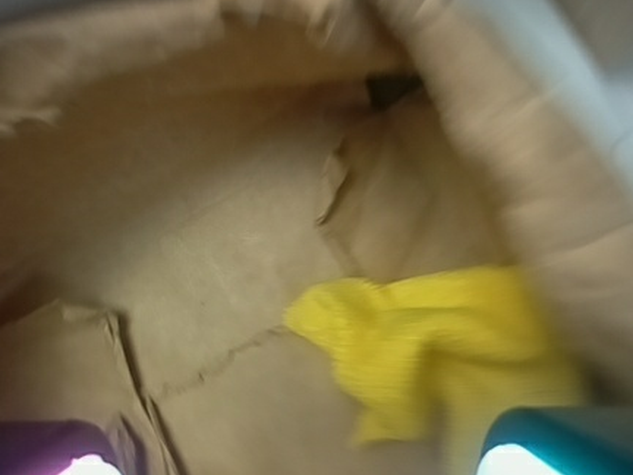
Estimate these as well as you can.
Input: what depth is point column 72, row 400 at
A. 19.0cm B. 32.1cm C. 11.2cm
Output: A
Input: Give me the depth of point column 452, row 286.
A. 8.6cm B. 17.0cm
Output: B
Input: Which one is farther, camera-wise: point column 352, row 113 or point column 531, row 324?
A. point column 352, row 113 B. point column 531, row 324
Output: A
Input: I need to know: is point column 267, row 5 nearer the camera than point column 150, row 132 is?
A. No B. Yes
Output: B
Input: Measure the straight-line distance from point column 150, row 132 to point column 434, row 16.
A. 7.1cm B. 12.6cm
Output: B
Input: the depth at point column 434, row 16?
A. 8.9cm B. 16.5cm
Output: A
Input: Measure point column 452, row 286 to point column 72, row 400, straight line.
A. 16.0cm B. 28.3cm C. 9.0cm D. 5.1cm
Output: A
